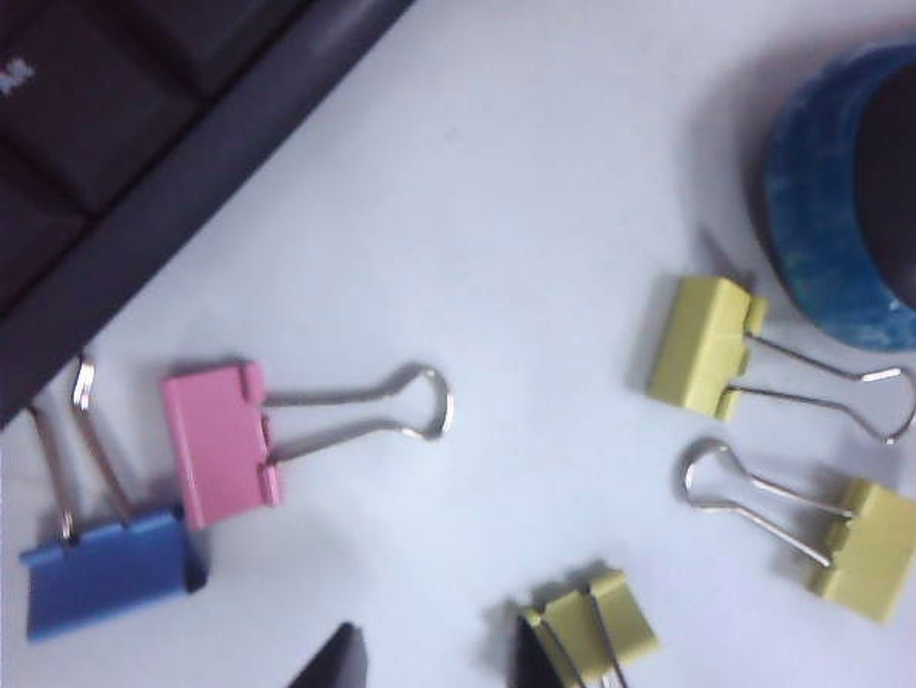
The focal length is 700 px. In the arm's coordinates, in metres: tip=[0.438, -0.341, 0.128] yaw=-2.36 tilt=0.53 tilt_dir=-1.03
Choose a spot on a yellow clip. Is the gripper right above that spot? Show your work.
Yellow clip: pixel (599, 622)
Where the gripper would land: (429, 564)
Error right in the image ≈ 0.033 m
Error up in the image ≈ -0.010 m
Image right, in the arm's axes = (cos(yaw), sin(yaw)) = (cos(-2.36), sin(-2.36)) = (-0.710, -0.704)
Image up, in the arm's axes = (-sin(yaw), cos(yaw)) = (0.704, -0.710)
Move = error right × image right + error up × image up = 0.033 × (-0.710, -0.704) + (-0.010) × (0.704, -0.710) = (-0.030, -0.016) m
New position = tip + move = (0.438, -0.341) + (-0.030, -0.016) = (0.408, -0.357) m
Length of the move = √((-0.030)² + (-0.016)²) = 0.034 m
Lined up (within 0.02 m)? 0.034 ≥ 0.02, so no
